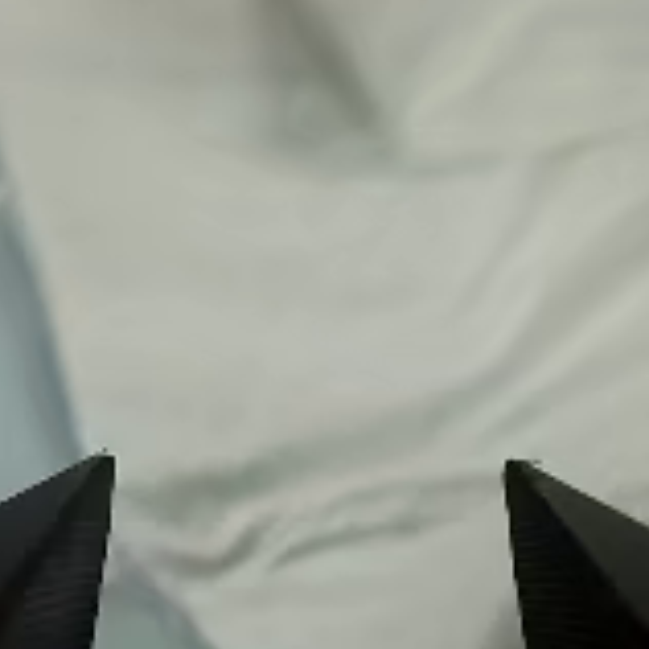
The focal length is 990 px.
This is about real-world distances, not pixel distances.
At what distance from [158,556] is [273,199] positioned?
4.70 inches

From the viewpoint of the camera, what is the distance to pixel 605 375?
308mm

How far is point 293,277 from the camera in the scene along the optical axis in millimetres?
244

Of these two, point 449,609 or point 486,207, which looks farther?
point 449,609

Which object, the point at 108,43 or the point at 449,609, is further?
the point at 449,609

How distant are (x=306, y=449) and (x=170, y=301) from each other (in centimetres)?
6.7

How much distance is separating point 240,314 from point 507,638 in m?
0.20

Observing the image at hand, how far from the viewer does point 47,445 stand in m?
0.25

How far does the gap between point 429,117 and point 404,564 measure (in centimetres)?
16.2

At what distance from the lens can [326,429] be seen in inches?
11.01

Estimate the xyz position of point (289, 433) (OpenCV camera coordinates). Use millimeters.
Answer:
(-10, 31, 276)

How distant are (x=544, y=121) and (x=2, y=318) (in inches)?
5.45

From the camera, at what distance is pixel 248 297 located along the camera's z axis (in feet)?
0.81

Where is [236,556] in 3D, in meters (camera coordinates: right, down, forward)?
(-0.027, 0.071, 0.300)

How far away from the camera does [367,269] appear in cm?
25.1

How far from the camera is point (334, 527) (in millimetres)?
307

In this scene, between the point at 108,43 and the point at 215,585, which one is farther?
the point at 215,585

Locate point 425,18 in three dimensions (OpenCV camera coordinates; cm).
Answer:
(2.2, -6.7, 21.8)

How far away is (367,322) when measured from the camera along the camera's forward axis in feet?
0.86

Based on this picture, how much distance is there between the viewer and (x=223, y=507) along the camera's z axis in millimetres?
286

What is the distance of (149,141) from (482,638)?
24.7cm
